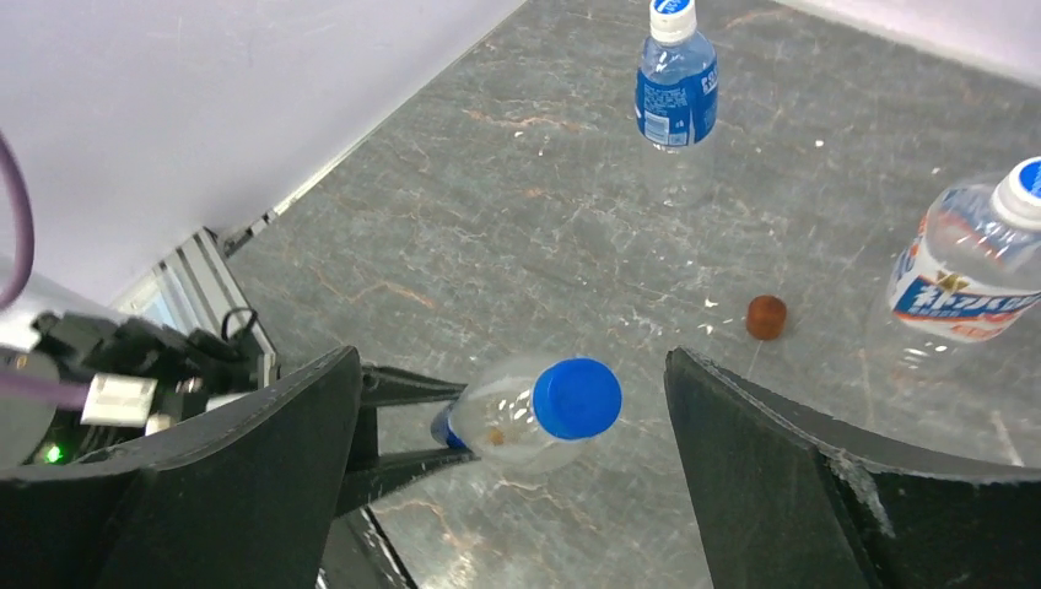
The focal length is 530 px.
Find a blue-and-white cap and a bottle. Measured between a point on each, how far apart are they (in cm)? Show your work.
Blue-and-white cap: pixel (678, 30), depth ≈ 36.3 cm
Bottle: pixel (678, 80), depth ≈ 38.8 cm
Offset in the image plane ≈ 2.6 cm
Depth offset = 38.8 - 36.3 = 2.5 cm
Distance = √(offset in the image plane² + depth offset²) = √(2.6² + 2.5²) = 3.6 cm
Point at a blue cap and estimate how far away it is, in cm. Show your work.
Position in the image: (576, 395)
Edge pixels: (533, 405), (621, 391)
Size in pixels = √((621 - 533)² + (405 - 391)²) = 89 px
Physical size ≈ 3.3 cm
Distance from the camera = focal length · physical size / size in pixels = 530 · 3.3 / 89 = 19.7 cm
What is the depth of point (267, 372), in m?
0.567
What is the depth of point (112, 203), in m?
0.649
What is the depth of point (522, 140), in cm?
63.5
